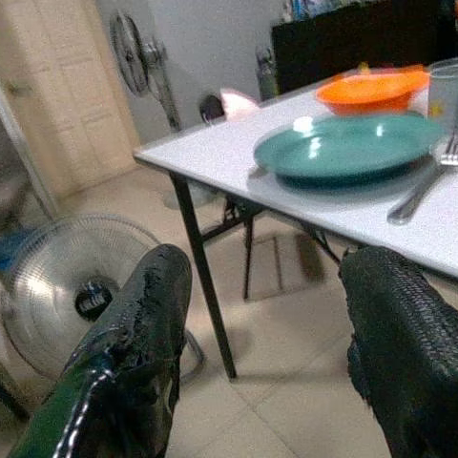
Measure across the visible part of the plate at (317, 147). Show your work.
Physical size ≈ 21.0 cm
Opposite edges: (256, 149), (429, 146)
Size in pixels = √((429 - 256)² + (149 - 146)²) = 173 px
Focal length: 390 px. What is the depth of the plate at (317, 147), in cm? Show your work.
Depth = focal length × physical size / size in pixels = 390 × 21.0 / 173 = 47.3 cm
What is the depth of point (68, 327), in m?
0.93
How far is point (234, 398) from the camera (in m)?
1.01
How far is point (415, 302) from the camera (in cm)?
6.9
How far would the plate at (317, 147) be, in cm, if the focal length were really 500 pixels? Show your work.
Depth = focal length × physical size / size in pixels = 500 × 21.0 / 173 = 60.7 cm
